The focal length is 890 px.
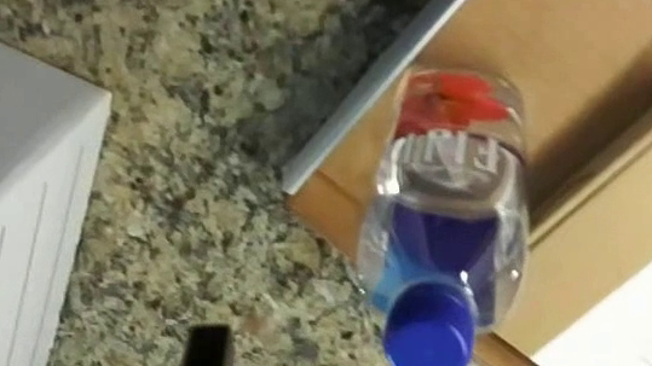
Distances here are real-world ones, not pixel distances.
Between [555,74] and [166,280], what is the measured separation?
254mm

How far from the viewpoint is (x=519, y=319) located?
0.459m

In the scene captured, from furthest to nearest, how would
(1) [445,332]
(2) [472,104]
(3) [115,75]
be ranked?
1. (3) [115,75]
2. (2) [472,104]
3. (1) [445,332]

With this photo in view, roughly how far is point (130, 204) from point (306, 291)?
4.46 inches

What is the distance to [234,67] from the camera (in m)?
0.457

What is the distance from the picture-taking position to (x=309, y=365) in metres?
0.539

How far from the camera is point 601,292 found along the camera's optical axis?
442 millimetres

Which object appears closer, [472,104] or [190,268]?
[472,104]

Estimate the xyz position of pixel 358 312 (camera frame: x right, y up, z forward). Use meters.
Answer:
(0.019, -0.076, 0.513)

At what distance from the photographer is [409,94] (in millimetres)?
405

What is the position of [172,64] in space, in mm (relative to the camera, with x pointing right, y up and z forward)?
(-79, 60, 463)

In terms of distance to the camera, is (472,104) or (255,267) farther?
(255,267)

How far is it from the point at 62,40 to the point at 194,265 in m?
0.145

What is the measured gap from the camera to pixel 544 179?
446 mm

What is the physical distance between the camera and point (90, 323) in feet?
1.829

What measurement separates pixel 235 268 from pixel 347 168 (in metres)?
0.099

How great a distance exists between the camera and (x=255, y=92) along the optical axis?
46.1 centimetres

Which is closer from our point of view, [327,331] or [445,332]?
[445,332]

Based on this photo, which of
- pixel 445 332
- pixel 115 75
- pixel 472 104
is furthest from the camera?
pixel 115 75

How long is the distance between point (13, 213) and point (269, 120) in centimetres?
13.9

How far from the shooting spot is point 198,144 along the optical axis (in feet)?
1.580

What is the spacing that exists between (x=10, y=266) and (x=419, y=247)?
0.673 ft

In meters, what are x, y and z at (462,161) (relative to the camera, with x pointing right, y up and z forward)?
(0.052, 0.008, 0.344)
